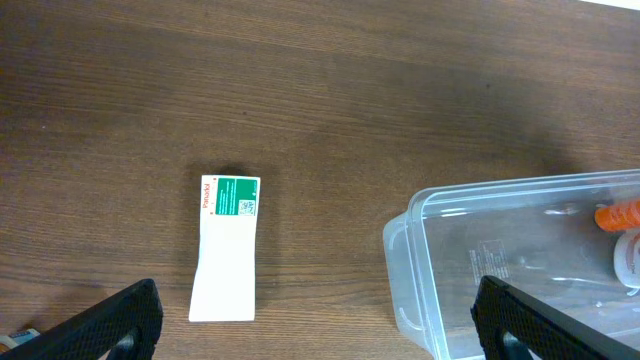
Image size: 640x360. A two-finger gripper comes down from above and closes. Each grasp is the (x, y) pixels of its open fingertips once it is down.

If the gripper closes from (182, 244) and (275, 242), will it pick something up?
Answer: Yes

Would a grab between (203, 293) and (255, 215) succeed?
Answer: No

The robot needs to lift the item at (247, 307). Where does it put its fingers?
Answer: [[191, 246], [266, 247]]

